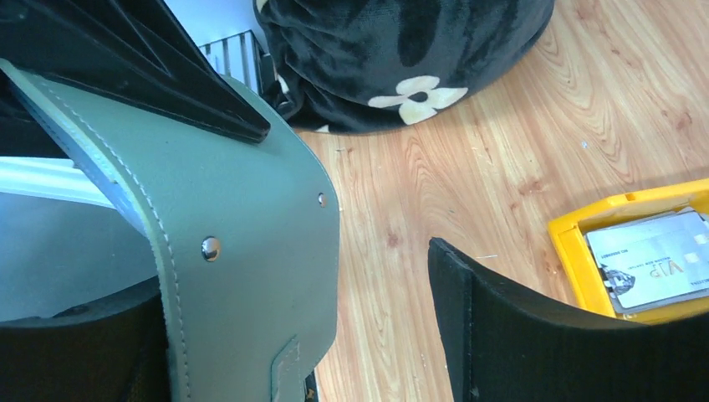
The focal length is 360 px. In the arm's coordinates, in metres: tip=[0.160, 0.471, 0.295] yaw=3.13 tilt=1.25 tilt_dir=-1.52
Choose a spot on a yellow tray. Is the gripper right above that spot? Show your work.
Yellow tray: at (621, 208)
Where the gripper would land: (336, 246)
Gap right in the image ≈ 0.220 m
Gap up in the image ≈ 0.077 m
Image right, in the arm's axes = (cos(yaw), sin(yaw)) = (cos(3.13), sin(3.13)) = (-1.000, 0.012)
Image up, in the arm's axes = (-sin(yaw), cos(yaw)) = (-0.012, -1.000)
Move = gap right × image right + gap up × image up = 0.220 × (-1.000, 0.012) + 0.077 × (-0.012, -1.000) = (-0.221, -0.074) m
Goal = tip + move = (0.160, 0.471) + (-0.221, -0.074) = (-0.061, 0.397) m
Distance to move = √((-0.221)² + (-0.074)²) = 0.233 m
Lined up (within 0.02 m)? 0.233 ≥ 0.02, so no
